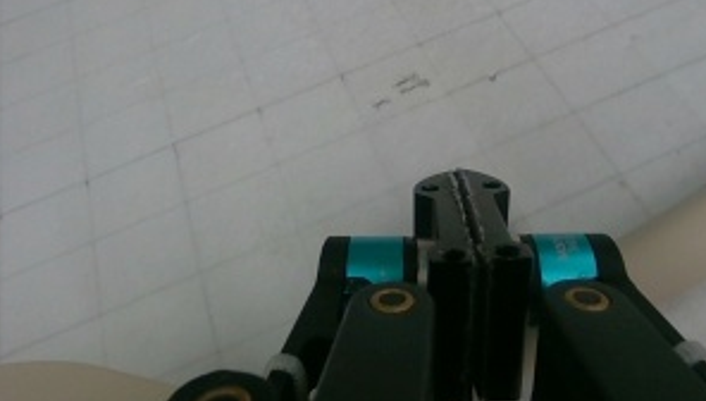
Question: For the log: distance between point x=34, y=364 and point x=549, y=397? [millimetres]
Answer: 107 mm

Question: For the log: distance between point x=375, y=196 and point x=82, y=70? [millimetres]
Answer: 104 mm

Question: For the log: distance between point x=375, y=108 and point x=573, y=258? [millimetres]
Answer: 74 mm

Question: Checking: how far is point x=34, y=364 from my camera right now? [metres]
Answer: 0.117 m

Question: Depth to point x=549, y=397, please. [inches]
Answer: 2.6 in

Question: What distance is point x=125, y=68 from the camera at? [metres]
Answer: 0.161 m

